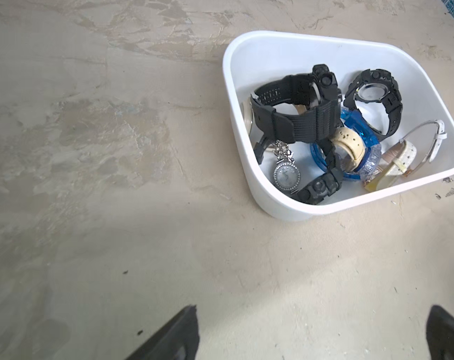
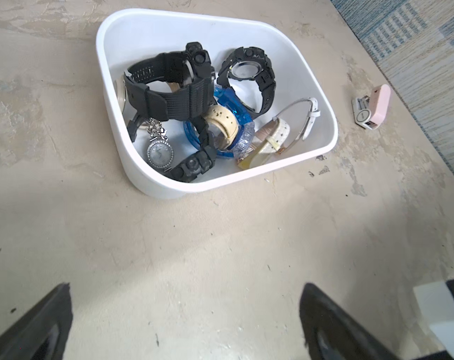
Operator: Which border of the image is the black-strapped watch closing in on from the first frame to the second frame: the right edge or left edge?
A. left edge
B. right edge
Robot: A
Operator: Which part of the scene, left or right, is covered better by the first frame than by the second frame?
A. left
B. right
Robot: A
